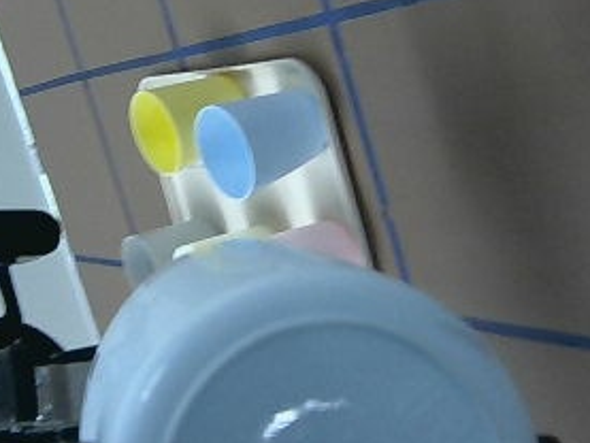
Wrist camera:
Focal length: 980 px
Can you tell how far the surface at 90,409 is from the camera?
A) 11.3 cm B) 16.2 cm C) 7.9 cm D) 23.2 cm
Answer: B)
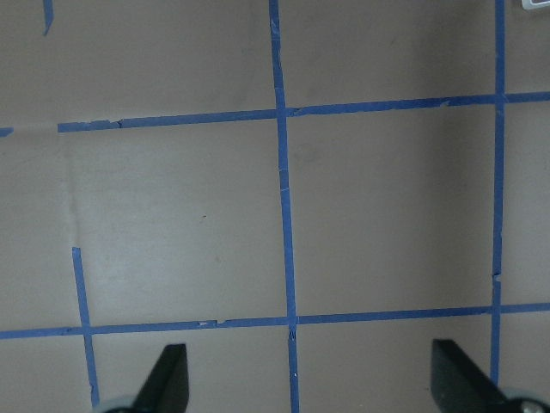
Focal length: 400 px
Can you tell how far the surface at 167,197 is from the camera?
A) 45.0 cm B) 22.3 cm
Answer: A)
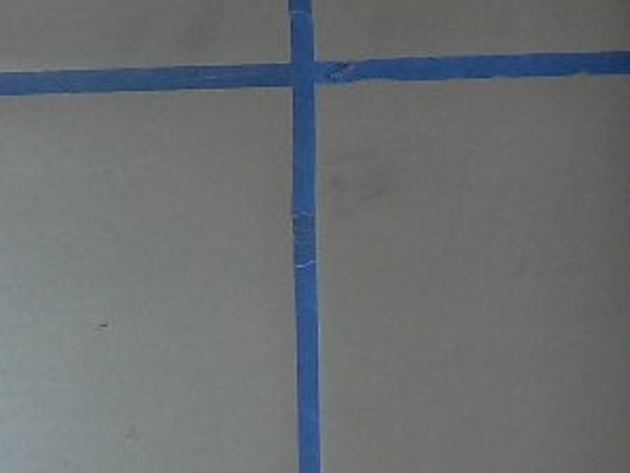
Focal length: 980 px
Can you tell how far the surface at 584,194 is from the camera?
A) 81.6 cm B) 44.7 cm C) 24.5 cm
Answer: B)
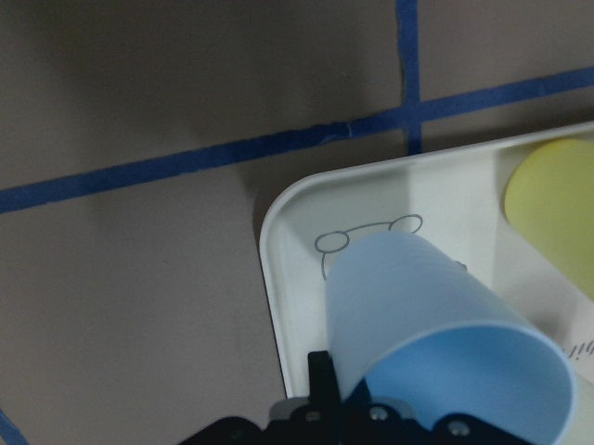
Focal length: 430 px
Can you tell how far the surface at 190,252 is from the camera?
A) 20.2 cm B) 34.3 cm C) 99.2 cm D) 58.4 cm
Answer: A)
